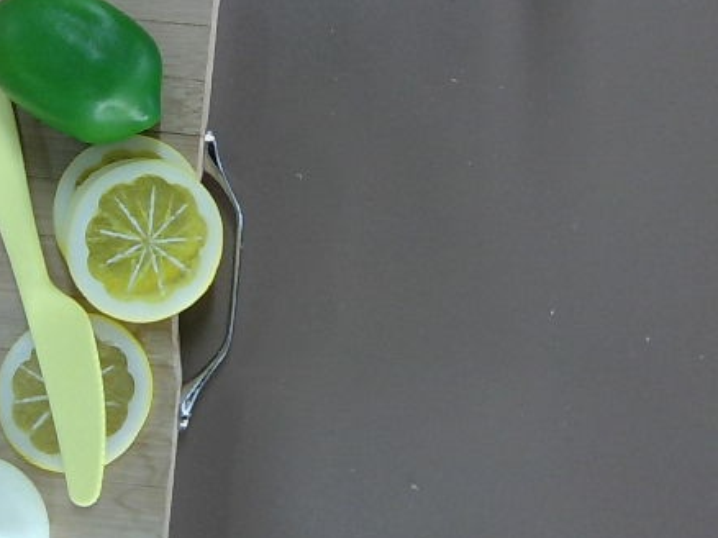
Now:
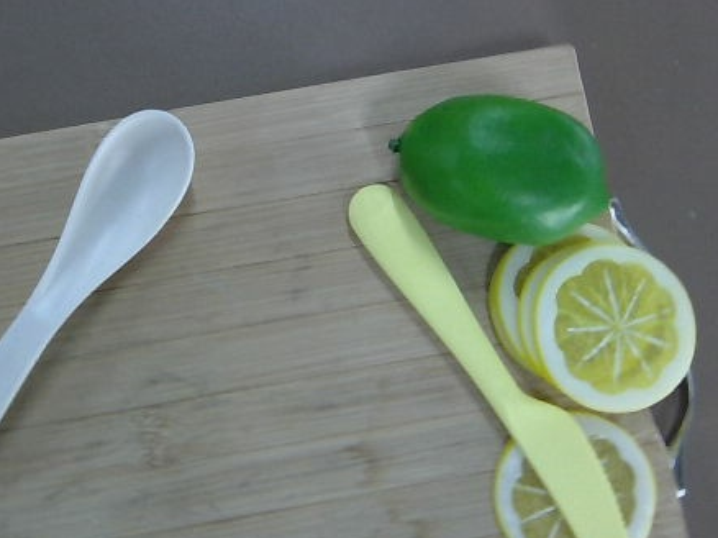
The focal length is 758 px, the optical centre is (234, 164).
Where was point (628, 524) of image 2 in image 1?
[111, 433]
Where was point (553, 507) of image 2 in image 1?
[45, 397]
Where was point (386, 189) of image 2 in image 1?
out of view
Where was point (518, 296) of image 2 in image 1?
[74, 191]
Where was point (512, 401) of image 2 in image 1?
[35, 287]
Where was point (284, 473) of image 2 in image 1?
out of view
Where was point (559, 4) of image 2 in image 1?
out of view
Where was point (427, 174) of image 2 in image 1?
out of view
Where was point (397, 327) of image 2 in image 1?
out of view
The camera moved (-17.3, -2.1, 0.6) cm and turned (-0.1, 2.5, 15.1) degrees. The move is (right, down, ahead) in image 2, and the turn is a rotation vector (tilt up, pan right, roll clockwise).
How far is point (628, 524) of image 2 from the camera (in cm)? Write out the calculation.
In image 1: (111, 433)
Lens distortion: small
With the camera's turn undone = (111, 433) rotated by (0.1, -2.5, -15.1) degrees = (152, 460)
Parallax in x = 152 - 628 = -476 px
Pixels from centre = 152 - 234 = -82 px
Depth = (focal length * move right - pixels from centre * move ahead) / parallax = (758 * (-17.3) - (-82) * 0.6) / (-476) = (-13113.4 - (-49.2)) / (-476) = -13064.2 / (-476) = 27.4 cm
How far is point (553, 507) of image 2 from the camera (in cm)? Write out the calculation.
In image 1: (45, 397)
Lens distortion: small
With the camera's turn undone = (45, 397) rotated by (0.1, -2.5, -15.1) degrees = (78, 444)
Parallax in x = 78 - 553 = -475 px
Pixels from centre = 78 - 234 = -156 px
Depth = (focal length * move right - pixels from centre * move ahead) / parallax = (758 * (-17.3) - (-156) * 0.6) / (-475) = (-13113.4 - (-93.6)) / (-475) = -13019.8 / (-475) = 27.4 cm
